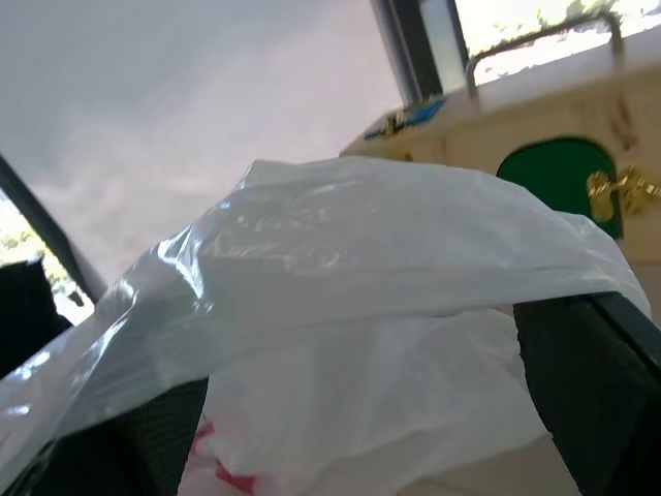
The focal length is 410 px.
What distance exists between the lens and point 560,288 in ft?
0.233

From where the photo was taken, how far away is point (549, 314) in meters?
0.076

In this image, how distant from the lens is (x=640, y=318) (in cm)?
6.4

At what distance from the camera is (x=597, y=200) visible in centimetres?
28.7

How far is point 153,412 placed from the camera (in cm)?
6.7

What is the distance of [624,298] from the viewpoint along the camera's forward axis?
0.224 feet

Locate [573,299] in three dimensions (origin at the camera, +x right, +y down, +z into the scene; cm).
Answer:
(4.4, 0.9, 7.1)

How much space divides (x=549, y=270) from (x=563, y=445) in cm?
3.4

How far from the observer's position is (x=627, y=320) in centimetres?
6.4

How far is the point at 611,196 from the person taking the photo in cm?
28.2

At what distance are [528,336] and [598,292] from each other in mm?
20

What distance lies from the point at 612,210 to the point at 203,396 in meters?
0.309

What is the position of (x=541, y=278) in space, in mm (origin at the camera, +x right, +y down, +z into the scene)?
(39, 6, 74)

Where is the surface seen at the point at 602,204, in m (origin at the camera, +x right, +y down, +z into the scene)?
(0.197, -0.031, 0.287)

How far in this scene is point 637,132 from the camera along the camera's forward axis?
0.257 metres

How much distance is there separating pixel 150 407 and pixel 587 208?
0.319 metres

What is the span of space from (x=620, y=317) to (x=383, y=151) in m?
0.292
